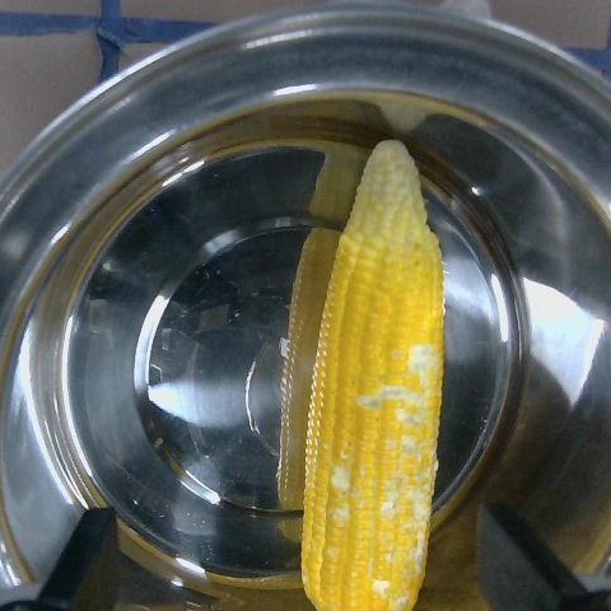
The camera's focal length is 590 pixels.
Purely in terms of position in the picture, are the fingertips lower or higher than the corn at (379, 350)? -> Lower.
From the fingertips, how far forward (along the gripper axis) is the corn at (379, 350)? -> 5.8 centimeters.
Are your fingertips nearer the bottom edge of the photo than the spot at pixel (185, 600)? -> No.
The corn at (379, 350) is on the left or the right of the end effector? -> Right.
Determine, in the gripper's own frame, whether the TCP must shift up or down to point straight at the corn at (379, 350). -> Up.
